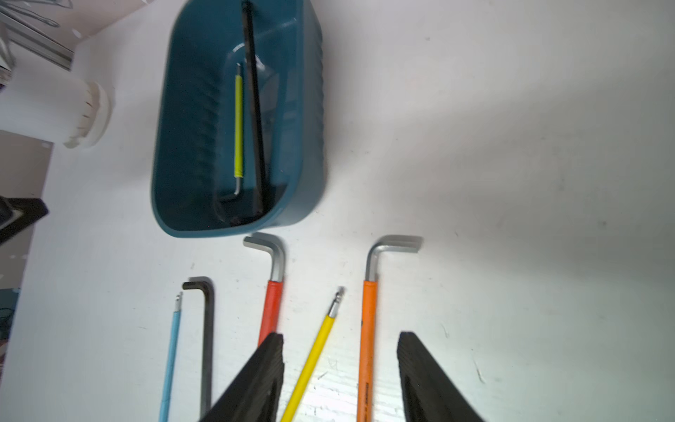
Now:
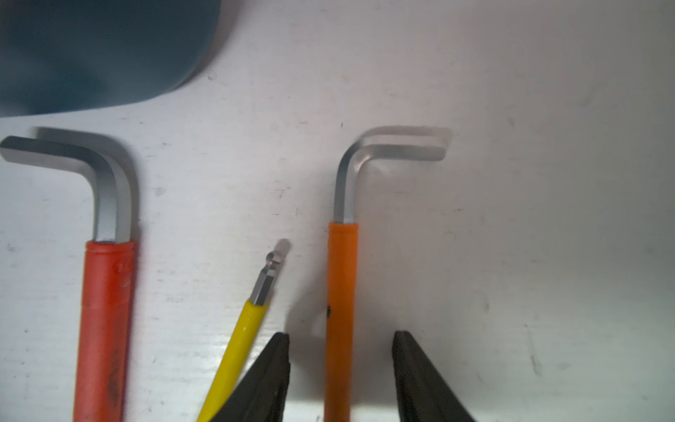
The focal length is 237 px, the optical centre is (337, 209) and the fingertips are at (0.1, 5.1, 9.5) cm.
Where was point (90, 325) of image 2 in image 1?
[266, 316]
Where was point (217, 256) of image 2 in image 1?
[315, 292]
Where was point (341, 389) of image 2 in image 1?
[368, 364]
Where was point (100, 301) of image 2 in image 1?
[270, 306]
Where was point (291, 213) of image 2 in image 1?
[348, 274]
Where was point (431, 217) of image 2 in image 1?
[414, 280]
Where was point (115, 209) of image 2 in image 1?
[279, 267]
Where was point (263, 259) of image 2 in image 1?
[334, 295]
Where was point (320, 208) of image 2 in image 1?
[360, 272]
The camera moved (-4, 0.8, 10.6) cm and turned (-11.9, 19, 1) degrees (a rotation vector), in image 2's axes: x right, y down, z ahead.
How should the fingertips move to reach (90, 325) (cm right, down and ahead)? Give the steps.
Match in image 1: (266, 316)
Lens distortion: small
Corrected for the turn = (266, 316) rotated by (11.9, -19, -1) degrees = (178, 275)
Disparity in x = 178 - 90 = 88 px
Pixels from centre = 178 - 337 = -159 px
Depth = (focal length × move right - pixels from centre × move ahead) / disparity = (237 × (-4) - (-159) × 10.6) / 88 = (-948 - (-1685.4)) / 88 = 737.4 / 88 = 8.4 cm
Right of the camera ≈ -8.8 cm
Down from the camera ≈ 3.9 cm
From the fingertips = (right, down, depth) - fingertips = (-8.8, 3.9, 8.4) - (0.1, 5.1, 9.5) = (-8.9, -1.2, -1.1) cm
Would closing now pinch that exact spot? no
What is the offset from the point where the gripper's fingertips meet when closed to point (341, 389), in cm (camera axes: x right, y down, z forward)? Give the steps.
Match in image 1: (368, 364)
Lens distortion: small, but non-square pixels can throw off triangulation
Depth ≈ 8.8 cm
Right of the camera ≈ 0.2 cm
Down from the camera ≈ 6.2 cm
From the fingertips = (right, down, depth) - fingertips = (0.2, 6.2, 8.8) - (0.1, 5.1, 9.5) = (0.1, 1.1, -0.7) cm
Would closing now pinch that exact spot? yes
